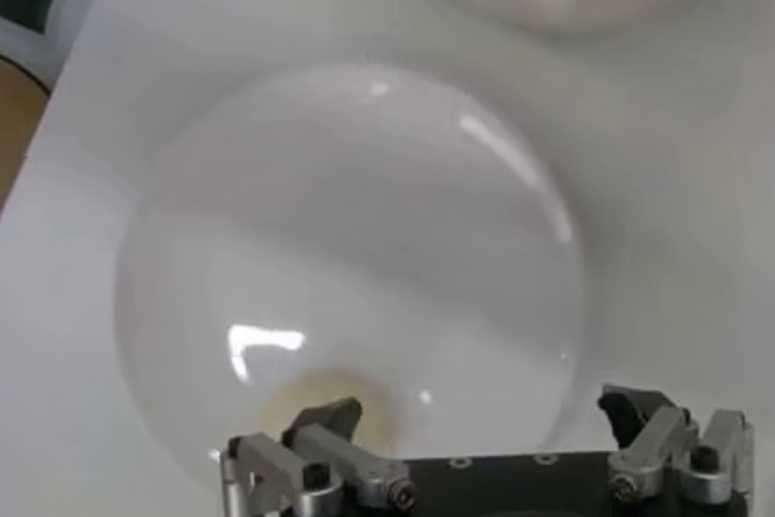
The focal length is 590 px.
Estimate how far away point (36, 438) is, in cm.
38.3
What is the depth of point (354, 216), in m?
0.413
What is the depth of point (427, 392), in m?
0.422
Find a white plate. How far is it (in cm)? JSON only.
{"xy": [352, 262], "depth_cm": 41.4}
